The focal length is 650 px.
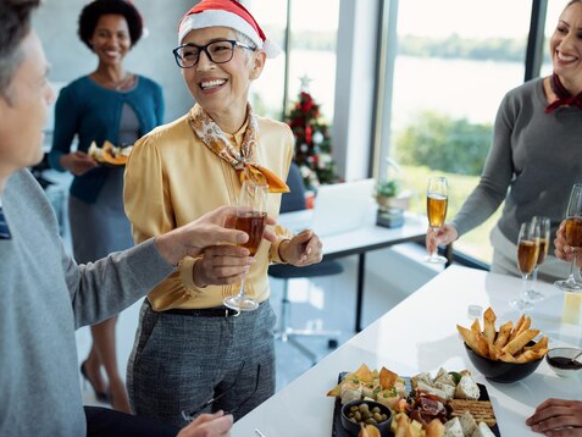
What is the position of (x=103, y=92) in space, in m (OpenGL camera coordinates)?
(-0.88, 0.59, -3.03)

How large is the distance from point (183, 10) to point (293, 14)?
1809 mm

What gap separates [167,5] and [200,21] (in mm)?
5550

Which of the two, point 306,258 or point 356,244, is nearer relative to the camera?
point 306,258

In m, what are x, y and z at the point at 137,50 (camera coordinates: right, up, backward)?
(-1.62, 1.77, -6.80)

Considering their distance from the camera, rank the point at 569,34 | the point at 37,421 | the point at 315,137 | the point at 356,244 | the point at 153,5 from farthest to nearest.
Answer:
1. the point at 153,5
2. the point at 315,137
3. the point at 356,244
4. the point at 569,34
5. the point at 37,421

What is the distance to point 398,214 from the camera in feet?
11.5

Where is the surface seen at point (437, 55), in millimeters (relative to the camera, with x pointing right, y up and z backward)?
(941, 1049, -4237)

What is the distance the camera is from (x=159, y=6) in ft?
22.3

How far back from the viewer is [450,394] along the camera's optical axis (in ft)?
4.73

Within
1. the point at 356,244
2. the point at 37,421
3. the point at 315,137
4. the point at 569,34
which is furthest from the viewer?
the point at 315,137

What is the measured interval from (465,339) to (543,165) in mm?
1099

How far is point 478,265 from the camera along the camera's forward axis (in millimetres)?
3985

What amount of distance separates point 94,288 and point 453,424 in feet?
2.66

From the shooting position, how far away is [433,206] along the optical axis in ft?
6.91

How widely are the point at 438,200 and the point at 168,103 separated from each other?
5.51m

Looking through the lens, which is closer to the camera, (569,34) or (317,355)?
(569,34)

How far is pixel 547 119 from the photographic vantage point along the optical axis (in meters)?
2.44

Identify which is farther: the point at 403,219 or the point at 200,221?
the point at 403,219

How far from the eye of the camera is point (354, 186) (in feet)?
10.7

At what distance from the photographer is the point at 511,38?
3642mm

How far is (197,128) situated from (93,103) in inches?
59.3

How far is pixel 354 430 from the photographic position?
4.19ft
